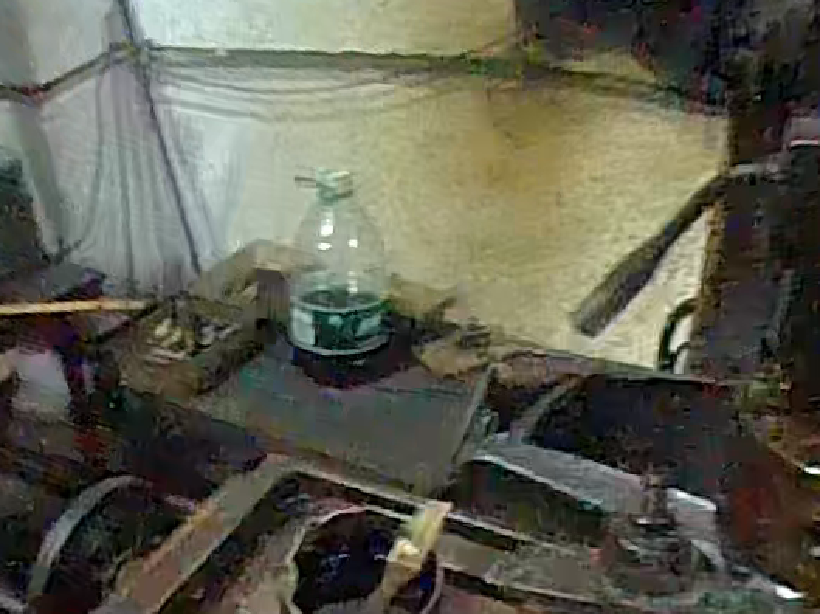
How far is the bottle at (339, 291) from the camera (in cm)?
157.9
